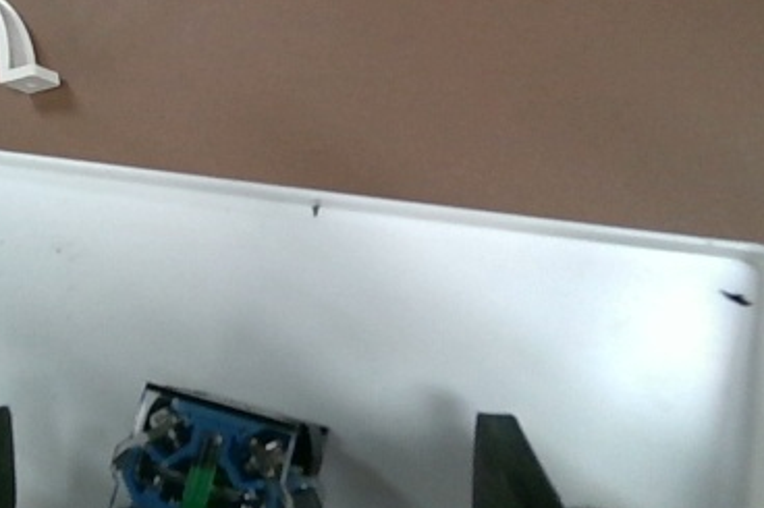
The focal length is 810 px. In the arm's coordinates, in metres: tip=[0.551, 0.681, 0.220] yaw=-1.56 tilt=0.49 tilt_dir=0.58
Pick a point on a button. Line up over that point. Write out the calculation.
Button: at (206, 494)
Where the gripper would land: (251, 432)
Gap right in the picture ~ -0.005 m
Gap up in the picture ~ -0.011 m
Picture right, in the arm's axes = (cos(yaw), sin(yaw)) = (cos(-1.56), sin(-1.56)) = (0.011, -1.000)
Picture up, in the arm's axes = (-sin(yaw), cos(yaw)) = (1.000, 0.011)
Move = gap right * picture right + gap up * picture up = -0.005 * (0.011, -1.000) + (-0.011) * (1.000, 0.011) = (-0.011, 0.005) m
Target = tip + move = (0.551, 0.681) + (-0.011, 0.005) = (0.540, 0.686) m
Distance to move = sqrt((-0.011)**2 + 0.005**2) = 0.012 m
Lined up before the move (within 0.02 m)? 0.012 < 0.02, so yes
